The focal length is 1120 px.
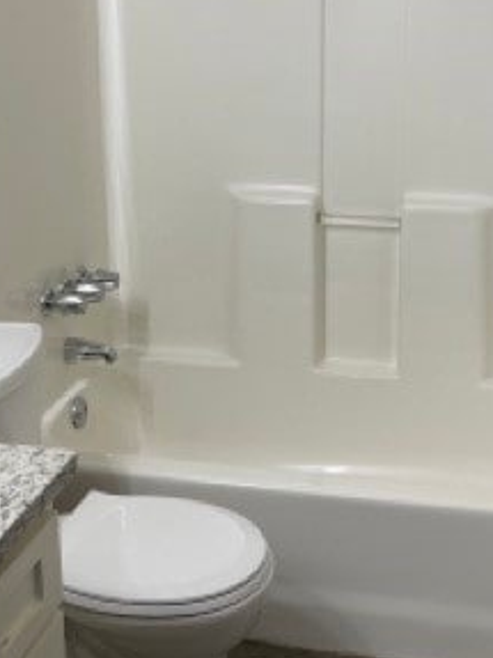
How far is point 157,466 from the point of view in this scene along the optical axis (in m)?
2.51

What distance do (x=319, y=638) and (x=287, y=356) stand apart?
76cm

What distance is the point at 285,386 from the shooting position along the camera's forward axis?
119 inches

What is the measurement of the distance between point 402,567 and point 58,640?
991mm

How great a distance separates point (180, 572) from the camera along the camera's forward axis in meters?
2.02

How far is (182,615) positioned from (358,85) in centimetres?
143

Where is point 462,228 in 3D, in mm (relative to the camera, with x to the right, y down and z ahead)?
(545, -255, 2799)

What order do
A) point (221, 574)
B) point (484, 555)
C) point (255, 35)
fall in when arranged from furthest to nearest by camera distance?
1. point (255, 35)
2. point (484, 555)
3. point (221, 574)

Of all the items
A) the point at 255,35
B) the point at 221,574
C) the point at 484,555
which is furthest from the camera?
the point at 255,35

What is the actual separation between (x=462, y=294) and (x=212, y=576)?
1.17 m

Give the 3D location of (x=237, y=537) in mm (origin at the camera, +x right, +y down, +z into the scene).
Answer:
(-15, 382, 2114)

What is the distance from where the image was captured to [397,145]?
280 cm

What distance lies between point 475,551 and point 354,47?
1.25 meters

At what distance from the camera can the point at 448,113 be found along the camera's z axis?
2.75 meters

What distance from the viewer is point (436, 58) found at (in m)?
2.71

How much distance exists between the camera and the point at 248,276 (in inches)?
116

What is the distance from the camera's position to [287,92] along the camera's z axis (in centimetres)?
282

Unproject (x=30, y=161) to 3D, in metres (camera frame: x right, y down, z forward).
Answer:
(-0.48, -0.38, 2.53)

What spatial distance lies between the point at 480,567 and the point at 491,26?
4.16 feet

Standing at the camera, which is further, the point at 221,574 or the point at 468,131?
the point at 468,131

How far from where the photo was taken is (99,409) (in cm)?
293

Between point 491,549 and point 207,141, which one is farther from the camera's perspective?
point 207,141

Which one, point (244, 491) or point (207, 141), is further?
point (207, 141)
